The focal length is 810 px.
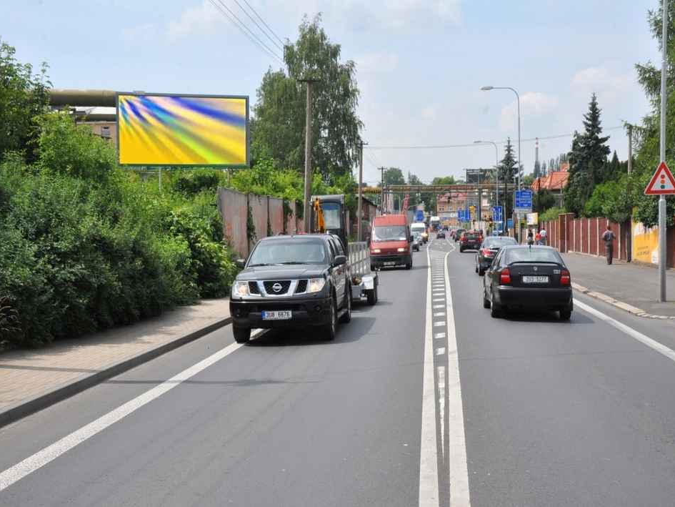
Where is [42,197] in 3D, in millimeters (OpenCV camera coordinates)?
(-4731, -894, 12994)

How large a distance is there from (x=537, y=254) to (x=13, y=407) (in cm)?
1085

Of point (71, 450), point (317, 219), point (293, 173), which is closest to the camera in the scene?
point (71, 450)

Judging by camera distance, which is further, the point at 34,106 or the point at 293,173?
the point at 293,173

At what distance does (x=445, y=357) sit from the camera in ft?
34.8

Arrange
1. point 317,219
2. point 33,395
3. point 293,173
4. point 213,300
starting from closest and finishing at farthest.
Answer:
1. point 33,395
2. point 213,300
3. point 317,219
4. point 293,173

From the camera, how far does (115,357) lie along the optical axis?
10525 mm

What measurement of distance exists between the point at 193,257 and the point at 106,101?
26.6 meters

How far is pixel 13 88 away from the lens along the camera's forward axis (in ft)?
63.9

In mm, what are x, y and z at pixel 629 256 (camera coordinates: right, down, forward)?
(13602, 133, 37713)

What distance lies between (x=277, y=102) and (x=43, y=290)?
48835 millimetres

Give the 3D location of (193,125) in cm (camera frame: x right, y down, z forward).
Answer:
(-524, -467, 2956)

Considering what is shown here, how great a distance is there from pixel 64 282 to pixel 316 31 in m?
50.7

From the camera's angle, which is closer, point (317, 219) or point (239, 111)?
point (239, 111)

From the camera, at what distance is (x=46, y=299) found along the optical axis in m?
11.2

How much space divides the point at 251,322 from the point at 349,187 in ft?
184

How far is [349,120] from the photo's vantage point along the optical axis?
197 feet

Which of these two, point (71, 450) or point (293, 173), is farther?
point (293, 173)

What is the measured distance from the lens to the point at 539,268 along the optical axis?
15155 millimetres

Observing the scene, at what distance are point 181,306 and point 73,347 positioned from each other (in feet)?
21.1

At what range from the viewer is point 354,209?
78.1 metres

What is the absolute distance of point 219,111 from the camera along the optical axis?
97.7 ft

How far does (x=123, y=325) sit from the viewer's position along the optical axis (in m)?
13.9
